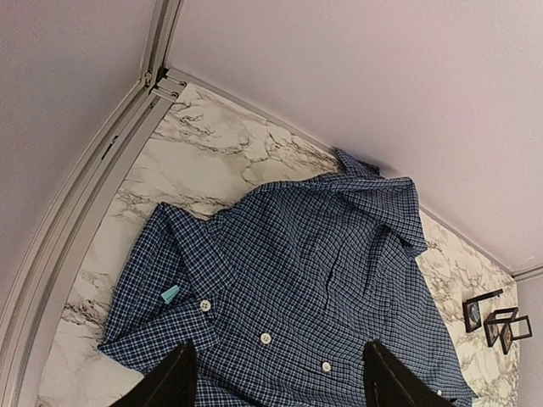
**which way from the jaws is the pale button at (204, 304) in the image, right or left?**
Left

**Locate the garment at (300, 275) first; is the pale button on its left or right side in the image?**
Left

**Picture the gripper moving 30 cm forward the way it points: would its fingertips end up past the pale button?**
Yes

